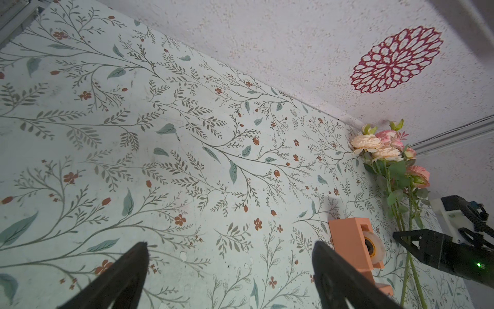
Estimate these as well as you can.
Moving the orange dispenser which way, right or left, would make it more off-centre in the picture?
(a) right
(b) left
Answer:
(a) right
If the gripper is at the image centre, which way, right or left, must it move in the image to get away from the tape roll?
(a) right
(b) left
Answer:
(b) left
